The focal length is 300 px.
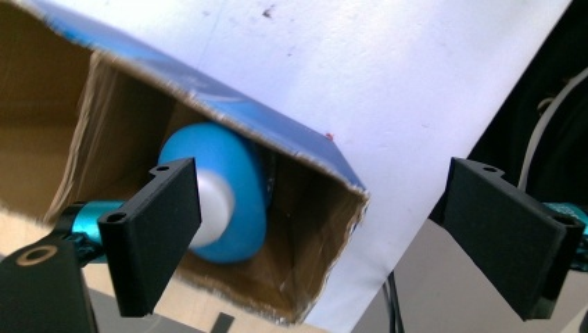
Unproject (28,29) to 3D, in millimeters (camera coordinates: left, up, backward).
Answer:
(196, 101, -221)

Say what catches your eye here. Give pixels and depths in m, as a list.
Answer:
- blue bottle (232, 199): 0.138 m

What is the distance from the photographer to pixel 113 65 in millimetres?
149

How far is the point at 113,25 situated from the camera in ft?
0.935

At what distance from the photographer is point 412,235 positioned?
352 millimetres

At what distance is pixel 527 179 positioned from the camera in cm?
42.4

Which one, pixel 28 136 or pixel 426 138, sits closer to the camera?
pixel 28 136

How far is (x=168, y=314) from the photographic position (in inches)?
14.89

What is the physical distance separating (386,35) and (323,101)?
0.088 meters

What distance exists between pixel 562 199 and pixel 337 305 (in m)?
0.324

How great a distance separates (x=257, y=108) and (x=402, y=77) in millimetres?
159

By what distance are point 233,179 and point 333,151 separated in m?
0.113

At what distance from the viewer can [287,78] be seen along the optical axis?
0.992 ft

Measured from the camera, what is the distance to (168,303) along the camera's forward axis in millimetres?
373

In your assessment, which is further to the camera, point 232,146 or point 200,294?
point 200,294

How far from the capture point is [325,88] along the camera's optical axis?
1.003 feet

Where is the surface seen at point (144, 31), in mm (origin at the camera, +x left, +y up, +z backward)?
(143, 130, -287)

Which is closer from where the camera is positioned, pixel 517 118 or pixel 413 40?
pixel 413 40
